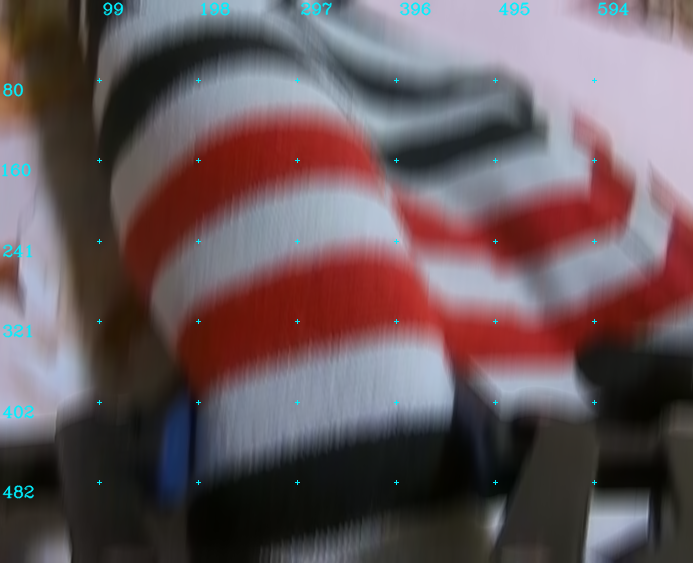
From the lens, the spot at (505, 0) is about 0.45 m away.
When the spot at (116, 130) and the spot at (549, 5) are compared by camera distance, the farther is the spot at (549, 5).
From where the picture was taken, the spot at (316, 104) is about 0.14 m away.
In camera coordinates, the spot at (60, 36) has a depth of 0.22 m.
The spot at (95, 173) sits 0.20 m from the camera.
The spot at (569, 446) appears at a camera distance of 0.09 m.
